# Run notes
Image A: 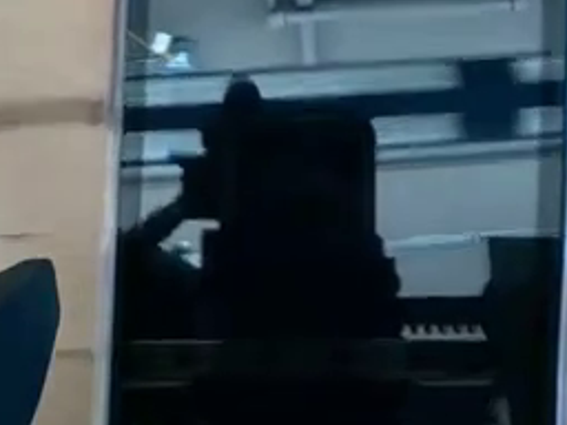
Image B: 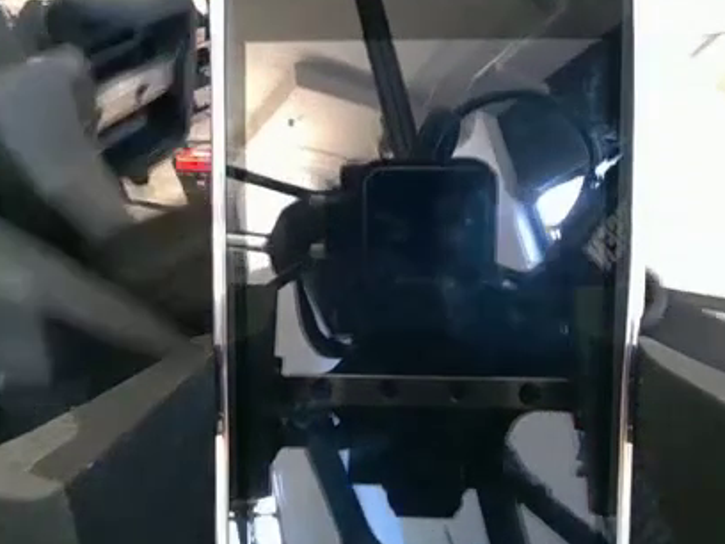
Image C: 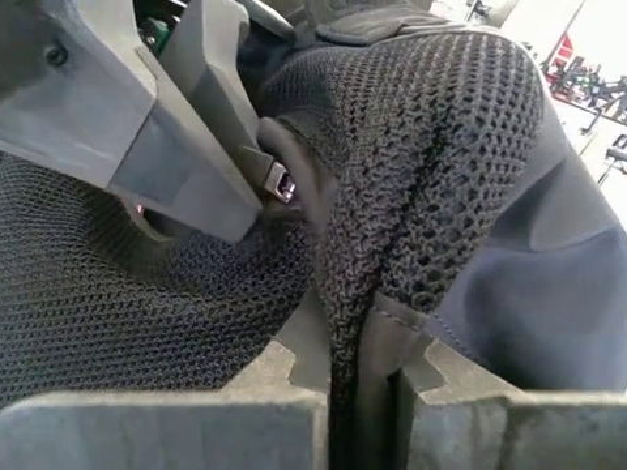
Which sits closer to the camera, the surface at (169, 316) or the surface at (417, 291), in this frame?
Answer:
The surface at (417, 291)
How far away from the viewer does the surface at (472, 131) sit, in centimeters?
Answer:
7.8 cm
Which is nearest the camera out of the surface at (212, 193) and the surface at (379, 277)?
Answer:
The surface at (379, 277)
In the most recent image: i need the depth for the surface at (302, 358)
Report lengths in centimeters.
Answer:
6.7 cm
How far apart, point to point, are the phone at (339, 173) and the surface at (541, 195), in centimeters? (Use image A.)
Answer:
3.5 cm
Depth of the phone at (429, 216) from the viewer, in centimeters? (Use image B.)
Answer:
11.3 cm
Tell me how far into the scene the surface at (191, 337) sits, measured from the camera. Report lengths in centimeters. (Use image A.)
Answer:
12.2 cm
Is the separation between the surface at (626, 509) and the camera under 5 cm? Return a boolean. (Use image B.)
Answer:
False
